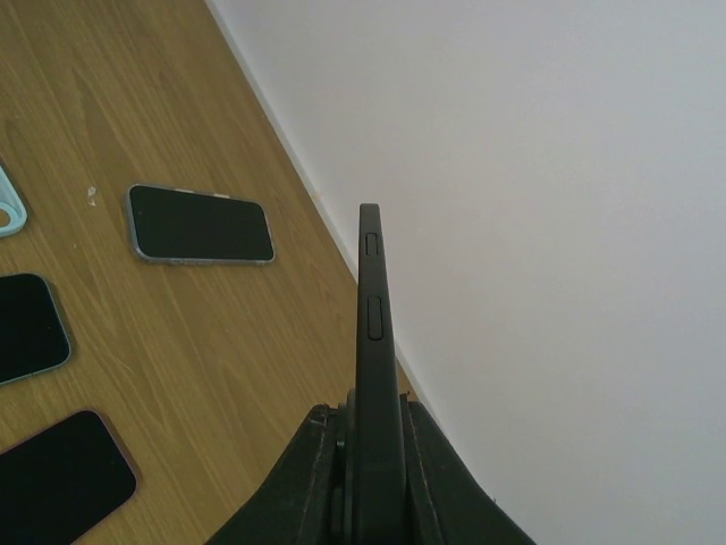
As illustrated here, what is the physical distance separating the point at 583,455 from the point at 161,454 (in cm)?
46.4

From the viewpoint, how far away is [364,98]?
0.530 meters

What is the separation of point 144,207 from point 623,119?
17.28 inches

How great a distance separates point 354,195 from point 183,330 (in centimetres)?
28.6

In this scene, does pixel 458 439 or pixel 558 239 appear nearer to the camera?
pixel 558 239

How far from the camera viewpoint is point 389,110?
0.518m

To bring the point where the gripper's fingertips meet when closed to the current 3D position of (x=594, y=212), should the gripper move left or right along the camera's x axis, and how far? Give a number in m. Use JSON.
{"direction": "right", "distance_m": 0.228}

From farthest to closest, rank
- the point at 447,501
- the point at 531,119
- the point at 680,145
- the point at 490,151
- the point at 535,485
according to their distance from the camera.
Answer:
the point at 535,485 → the point at 490,151 → the point at 531,119 → the point at 680,145 → the point at 447,501

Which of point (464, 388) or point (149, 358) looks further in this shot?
point (464, 388)

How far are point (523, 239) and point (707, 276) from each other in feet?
0.550

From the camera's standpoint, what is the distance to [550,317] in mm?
494

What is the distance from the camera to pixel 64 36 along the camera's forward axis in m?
0.407

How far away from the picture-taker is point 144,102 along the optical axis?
1.459 feet

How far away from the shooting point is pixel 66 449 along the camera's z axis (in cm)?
28.8

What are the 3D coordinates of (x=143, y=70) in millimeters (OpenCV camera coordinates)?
(-231, -212, 459)

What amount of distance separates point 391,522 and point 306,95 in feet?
1.903

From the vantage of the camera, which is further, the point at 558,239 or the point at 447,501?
the point at 558,239

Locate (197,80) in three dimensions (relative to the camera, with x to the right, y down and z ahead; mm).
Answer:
(-193, -225, 510)

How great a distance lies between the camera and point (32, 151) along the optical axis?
1.146 ft

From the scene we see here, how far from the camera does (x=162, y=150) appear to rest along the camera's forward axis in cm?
43.9

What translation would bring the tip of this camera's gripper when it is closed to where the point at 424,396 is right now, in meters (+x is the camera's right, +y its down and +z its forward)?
(0.083, 0.137, 0.519)

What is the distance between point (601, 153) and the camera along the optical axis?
16.47 inches

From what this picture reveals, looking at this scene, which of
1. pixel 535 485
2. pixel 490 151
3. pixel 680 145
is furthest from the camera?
pixel 535 485

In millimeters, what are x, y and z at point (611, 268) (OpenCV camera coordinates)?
(249, -6, 445)

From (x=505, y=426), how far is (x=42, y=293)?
1.692 ft

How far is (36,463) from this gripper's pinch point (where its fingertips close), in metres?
0.286

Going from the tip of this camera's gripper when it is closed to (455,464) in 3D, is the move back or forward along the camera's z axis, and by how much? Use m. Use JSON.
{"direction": "back", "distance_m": 0.031}
